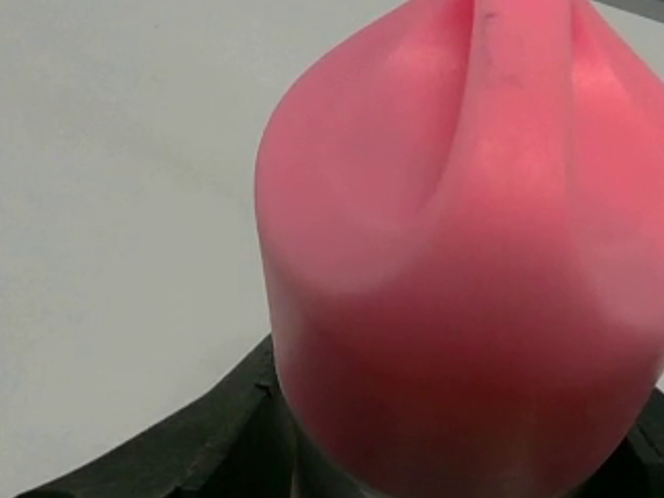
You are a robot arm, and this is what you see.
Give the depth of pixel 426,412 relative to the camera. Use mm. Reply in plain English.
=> I'd estimate 69 millimetres.
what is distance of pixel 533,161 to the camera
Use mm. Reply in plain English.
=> I'd estimate 63 millimetres.
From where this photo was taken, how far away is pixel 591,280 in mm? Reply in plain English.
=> Its depth is about 62 millimetres.
